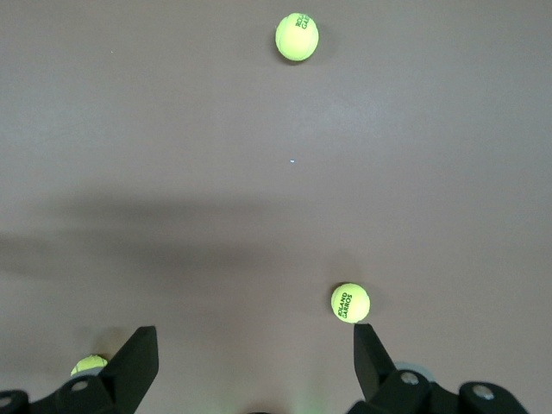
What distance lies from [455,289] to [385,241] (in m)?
0.167

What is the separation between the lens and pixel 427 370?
659mm

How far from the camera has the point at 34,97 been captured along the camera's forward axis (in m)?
0.590

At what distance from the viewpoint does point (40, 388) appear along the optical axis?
0.693 m

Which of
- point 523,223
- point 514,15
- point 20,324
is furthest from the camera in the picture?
point 20,324

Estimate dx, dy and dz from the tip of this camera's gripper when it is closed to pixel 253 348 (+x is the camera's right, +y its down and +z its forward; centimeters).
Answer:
(-3.9, 21.8, 49.8)

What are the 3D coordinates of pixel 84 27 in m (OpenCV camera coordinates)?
(-0.332, -0.312, 0.568)

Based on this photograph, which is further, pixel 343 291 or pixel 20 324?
pixel 20 324

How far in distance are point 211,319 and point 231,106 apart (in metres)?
0.406

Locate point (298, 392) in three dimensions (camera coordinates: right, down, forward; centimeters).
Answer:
(4.2, 37.6, 67.6)

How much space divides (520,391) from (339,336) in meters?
0.380

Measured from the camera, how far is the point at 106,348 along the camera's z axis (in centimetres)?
67.2

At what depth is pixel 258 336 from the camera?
65.7 centimetres

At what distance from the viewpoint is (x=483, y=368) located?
2.148 feet

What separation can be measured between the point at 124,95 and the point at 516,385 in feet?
3.051

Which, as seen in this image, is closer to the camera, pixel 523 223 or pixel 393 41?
pixel 393 41

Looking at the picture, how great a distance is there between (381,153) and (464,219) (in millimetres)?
196

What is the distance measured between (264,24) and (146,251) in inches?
18.09

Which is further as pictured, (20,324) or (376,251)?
(20,324)

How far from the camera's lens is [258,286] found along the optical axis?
63.9cm

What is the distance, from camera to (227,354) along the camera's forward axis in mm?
666

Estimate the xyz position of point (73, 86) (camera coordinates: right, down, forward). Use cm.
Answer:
(-36.2, -21.6, 58.6)

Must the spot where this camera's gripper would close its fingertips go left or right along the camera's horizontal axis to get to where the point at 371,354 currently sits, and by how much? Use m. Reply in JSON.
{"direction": "right", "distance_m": 0.046}

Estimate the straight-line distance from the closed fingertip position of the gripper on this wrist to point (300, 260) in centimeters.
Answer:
46.9

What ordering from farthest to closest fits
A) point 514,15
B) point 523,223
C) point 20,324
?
point 20,324 > point 523,223 > point 514,15

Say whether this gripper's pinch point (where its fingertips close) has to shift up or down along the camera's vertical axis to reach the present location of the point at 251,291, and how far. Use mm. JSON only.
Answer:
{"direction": "down", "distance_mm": 99}

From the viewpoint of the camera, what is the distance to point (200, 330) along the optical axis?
2.160 feet
